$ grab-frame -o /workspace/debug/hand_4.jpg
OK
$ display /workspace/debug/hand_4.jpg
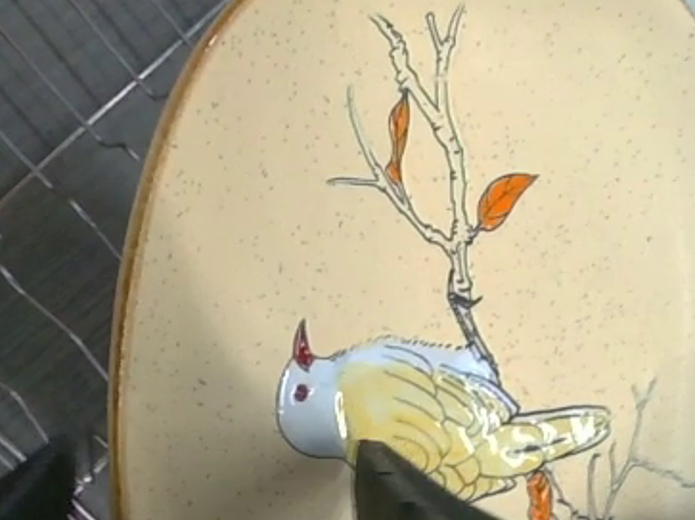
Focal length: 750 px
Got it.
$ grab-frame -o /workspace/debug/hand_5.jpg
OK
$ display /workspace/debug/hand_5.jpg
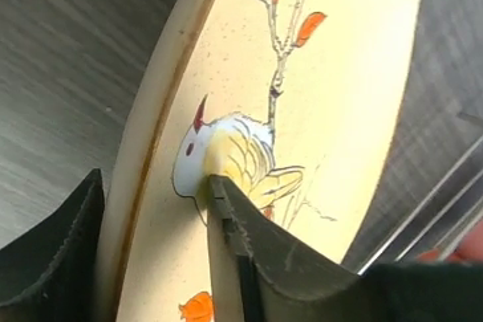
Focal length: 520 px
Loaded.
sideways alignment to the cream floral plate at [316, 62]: 2 inches to the right
